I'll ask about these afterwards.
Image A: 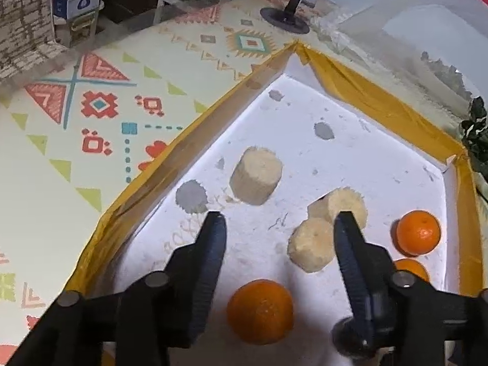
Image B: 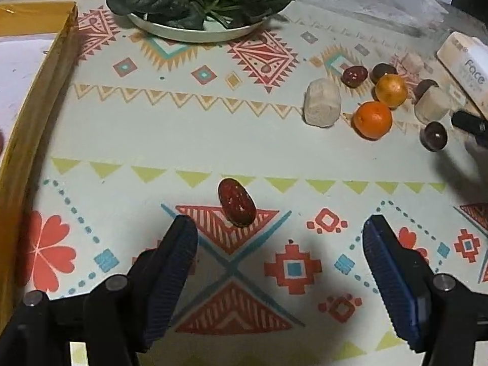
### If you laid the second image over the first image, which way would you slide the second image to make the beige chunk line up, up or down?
Down

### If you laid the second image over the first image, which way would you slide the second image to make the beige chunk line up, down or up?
Down

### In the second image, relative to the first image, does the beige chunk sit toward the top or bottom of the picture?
Top

